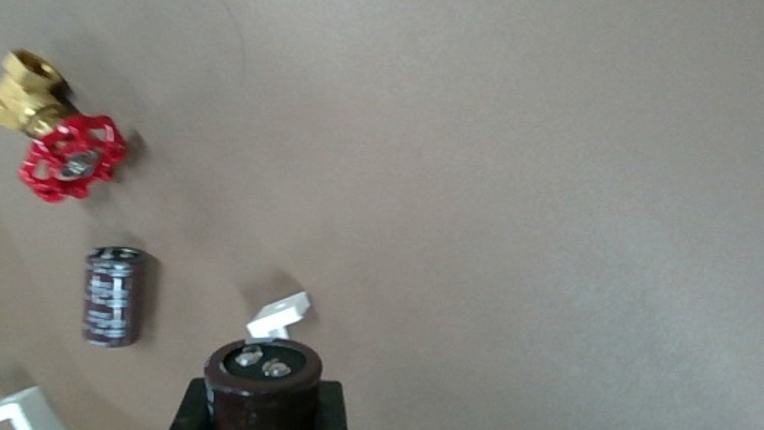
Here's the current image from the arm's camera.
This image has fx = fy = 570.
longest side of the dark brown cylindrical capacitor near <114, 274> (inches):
2.0
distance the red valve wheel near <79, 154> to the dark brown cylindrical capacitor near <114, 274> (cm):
6.1
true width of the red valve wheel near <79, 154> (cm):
4.7
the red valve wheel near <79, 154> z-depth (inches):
10.2
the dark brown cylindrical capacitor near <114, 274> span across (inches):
1.1
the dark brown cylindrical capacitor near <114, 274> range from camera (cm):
28.0
